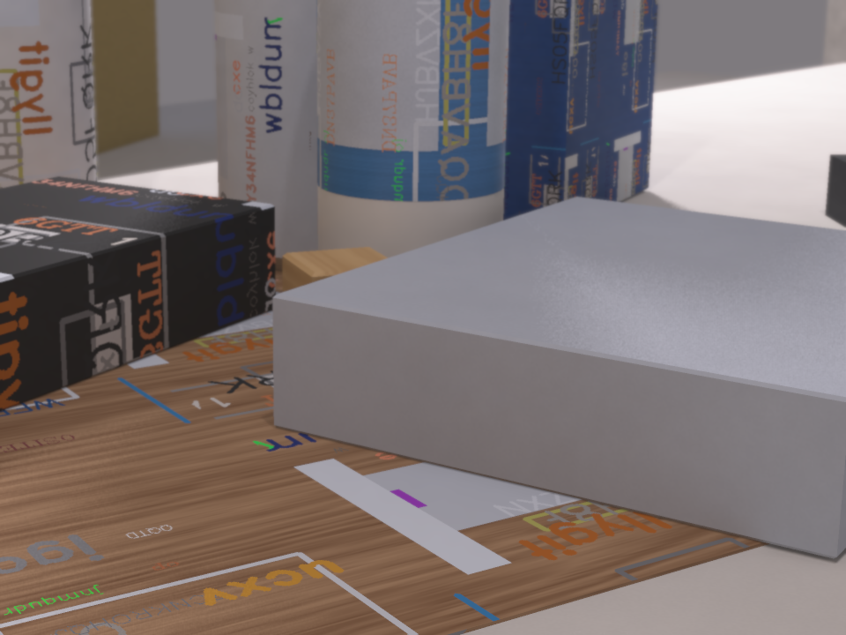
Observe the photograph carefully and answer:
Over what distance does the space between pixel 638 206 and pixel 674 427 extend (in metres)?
0.179

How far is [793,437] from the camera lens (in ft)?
1.052

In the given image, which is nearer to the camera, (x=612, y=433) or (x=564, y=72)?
(x=612, y=433)

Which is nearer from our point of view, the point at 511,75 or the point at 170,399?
the point at 170,399

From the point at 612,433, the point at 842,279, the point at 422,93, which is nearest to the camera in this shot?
the point at 612,433

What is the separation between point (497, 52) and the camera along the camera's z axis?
0.481 meters

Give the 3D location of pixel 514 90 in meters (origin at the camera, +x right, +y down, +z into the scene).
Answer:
(0.037, -0.091, 0.634)

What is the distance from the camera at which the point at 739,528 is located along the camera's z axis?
332mm

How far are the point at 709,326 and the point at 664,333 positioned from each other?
1.3 cm

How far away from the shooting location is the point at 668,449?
0.337 m

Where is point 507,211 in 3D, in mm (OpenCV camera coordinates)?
(35, -44, 648)

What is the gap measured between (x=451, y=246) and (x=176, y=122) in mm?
5553

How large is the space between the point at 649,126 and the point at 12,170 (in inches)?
11.22

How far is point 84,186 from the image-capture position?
523 mm

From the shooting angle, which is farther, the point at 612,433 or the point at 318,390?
the point at 318,390

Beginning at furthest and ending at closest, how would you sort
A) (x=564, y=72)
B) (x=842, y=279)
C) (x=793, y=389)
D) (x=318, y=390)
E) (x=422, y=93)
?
(x=564, y=72)
(x=422, y=93)
(x=842, y=279)
(x=318, y=390)
(x=793, y=389)

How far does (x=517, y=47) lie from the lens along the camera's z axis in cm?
62.9

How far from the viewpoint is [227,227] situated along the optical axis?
479mm

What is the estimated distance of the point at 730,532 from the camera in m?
0.333

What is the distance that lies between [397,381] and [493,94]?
0.141 meters

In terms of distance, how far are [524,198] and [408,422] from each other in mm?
283

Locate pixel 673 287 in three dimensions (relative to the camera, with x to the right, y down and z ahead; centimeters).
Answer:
(6.4, -0.8, 40.0)

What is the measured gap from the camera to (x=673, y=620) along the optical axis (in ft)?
0.970
